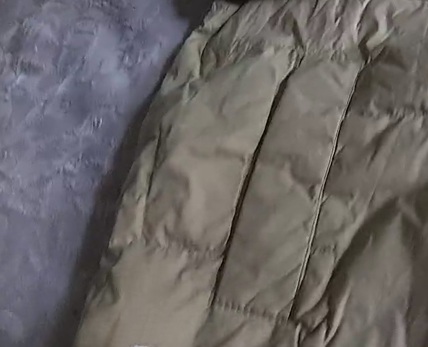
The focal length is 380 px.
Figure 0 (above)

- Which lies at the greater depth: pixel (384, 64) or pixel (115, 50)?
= pixel (115, 50)
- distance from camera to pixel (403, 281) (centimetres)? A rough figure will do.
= 14
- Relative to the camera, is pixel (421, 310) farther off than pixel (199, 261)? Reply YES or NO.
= NO
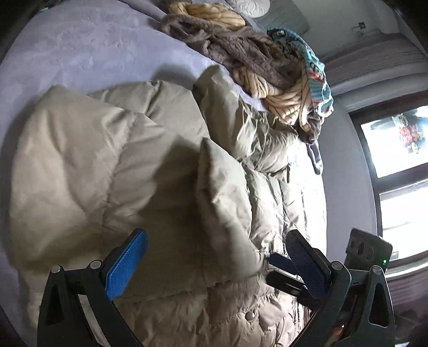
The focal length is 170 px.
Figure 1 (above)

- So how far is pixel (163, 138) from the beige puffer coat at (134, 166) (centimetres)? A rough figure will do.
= 4
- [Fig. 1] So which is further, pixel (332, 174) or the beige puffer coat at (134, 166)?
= pixel (332, 174)
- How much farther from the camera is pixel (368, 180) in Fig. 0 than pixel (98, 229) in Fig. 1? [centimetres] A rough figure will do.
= 6
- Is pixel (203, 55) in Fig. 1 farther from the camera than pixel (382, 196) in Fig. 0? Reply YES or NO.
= YES
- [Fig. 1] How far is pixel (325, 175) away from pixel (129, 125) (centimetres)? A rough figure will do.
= 140
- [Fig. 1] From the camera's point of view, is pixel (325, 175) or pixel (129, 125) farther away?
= pixel (325, 175)
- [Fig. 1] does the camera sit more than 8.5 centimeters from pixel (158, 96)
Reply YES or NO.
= YES
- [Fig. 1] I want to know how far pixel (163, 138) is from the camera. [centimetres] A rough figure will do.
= 15
